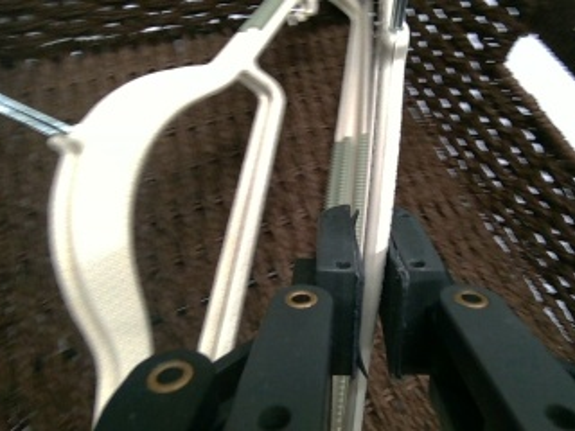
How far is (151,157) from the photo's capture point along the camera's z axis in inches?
8.91

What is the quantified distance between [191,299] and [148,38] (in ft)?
0.579

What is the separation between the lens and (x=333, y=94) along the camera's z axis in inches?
10.33

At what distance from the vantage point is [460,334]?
0.061 meters

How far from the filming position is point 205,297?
19.6 centimetres

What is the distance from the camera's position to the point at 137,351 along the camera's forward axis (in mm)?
125

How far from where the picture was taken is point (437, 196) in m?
0.234

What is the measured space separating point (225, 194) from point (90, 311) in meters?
0.102

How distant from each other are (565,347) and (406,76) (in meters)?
0.195

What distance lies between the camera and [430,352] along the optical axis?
3.05 inches

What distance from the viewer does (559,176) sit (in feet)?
0.586

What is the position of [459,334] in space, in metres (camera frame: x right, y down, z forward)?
(0.028, 0.020, 0.061)

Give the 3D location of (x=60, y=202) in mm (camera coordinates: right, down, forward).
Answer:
(-74, -4, 134)

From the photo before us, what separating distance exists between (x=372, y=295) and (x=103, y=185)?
0.100m

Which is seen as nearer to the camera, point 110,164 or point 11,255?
point 110,164

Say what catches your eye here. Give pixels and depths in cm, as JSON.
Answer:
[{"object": "broad curved shoulder", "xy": [90, 223], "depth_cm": 13.4}]

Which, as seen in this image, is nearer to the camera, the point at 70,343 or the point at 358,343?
the point at 358,343
